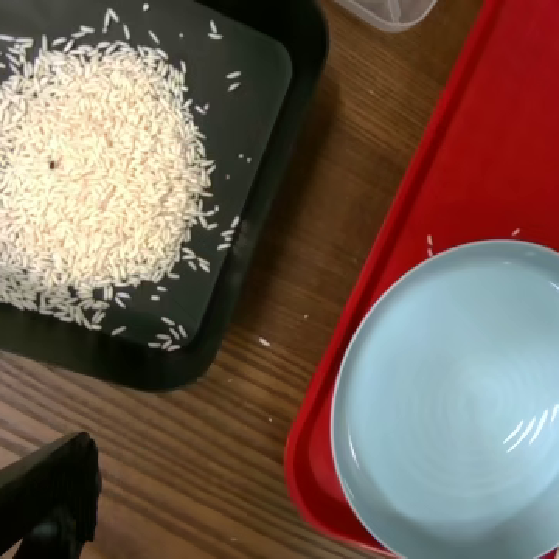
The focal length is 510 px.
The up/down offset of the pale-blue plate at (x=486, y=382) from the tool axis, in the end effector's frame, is 0.11 m down.
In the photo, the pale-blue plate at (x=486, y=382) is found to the right of the gripper.
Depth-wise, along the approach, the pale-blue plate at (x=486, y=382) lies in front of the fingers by 0.17 m.
